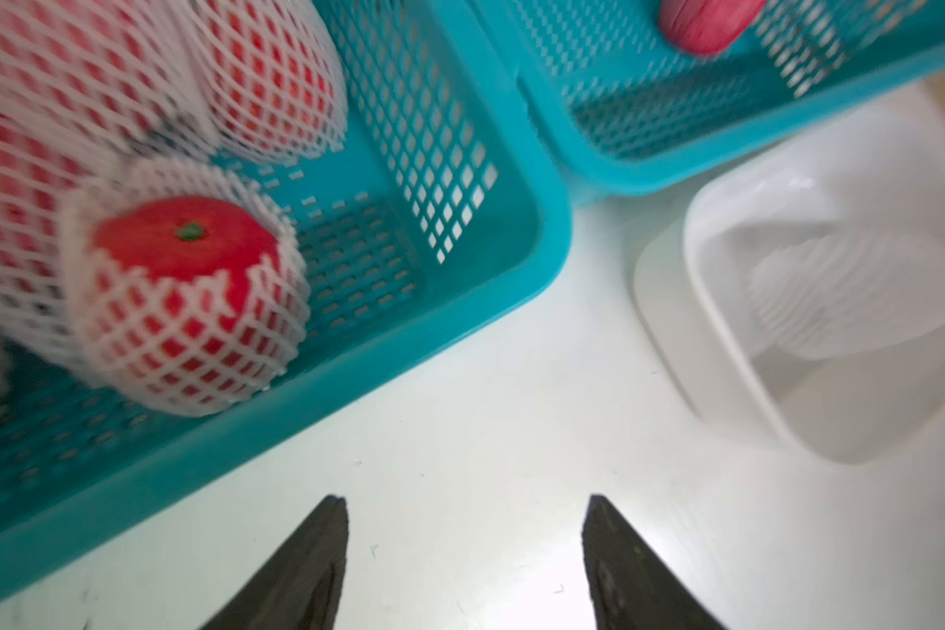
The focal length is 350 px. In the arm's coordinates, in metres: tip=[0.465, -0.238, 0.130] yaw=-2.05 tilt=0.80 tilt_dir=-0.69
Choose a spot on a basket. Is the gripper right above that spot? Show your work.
Basket: at (74, 451)
Going straight down, the gripper lands at: (426, 469)
Offset right in the picture ≈ -0.174 m
Offset up in the picture ≈ 0.011 m
Picture right, in the arm's axes = (cos(yaw), sin(yaw)) = (cos(-2.05), sin(-2.05)) = (-0.461, -0.887)
Picture up, in the arm's axes = (-sin(yaw), cos(yaw)) = (0.887, -0.461)
Move = offset right · picture right + offset up · picture up = -0.174 · (-0.461, -0.887) + 0.011 · (0.887, -0.461) = (0.090, 0.149) m
Target = tip + move = (0.465, -0.238) + (0.090, 0.149) = (0.555, -0.089) m
Distance to move = √(0.090² + 0.149²) = 0.174 m
Lined up (within 0.02 m)? 0.174 ≥ 0.02, so no
